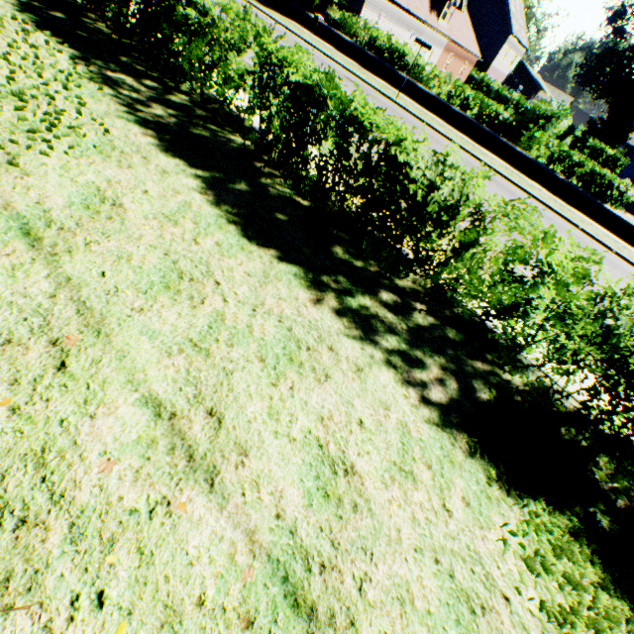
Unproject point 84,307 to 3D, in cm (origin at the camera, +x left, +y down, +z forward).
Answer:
(211, -9, 288)

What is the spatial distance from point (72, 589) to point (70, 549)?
20 cm

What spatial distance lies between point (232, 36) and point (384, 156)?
3275 millimetres

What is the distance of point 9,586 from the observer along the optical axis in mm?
1709

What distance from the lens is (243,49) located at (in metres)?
5.04

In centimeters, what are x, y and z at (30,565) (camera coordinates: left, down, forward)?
(162, 140, 179)

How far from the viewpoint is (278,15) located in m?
19.9

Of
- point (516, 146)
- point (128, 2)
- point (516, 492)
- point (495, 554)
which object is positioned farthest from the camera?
point (516, 146)

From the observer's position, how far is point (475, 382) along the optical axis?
169 inches

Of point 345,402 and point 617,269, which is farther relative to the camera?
point 617,269

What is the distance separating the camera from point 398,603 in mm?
2332

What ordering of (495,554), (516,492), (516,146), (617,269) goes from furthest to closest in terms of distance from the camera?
1. (516,146)
2. (617,269)
3. (516,492)
4. (495,554)

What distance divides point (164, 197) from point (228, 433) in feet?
11.0

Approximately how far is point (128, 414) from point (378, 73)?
23181 mm

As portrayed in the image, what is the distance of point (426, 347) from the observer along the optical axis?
438cm

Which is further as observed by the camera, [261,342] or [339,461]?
[261,342]

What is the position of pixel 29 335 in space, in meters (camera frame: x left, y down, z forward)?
(2.32, 0.15, 2.55)

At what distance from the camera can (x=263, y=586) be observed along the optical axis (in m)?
2.10

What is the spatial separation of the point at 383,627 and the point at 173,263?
3763 mm

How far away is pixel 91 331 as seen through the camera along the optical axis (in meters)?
2.76

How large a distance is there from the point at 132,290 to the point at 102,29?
834 cm

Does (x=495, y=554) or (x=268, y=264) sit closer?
(x=495, y=554)

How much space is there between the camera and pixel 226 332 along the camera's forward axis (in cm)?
329
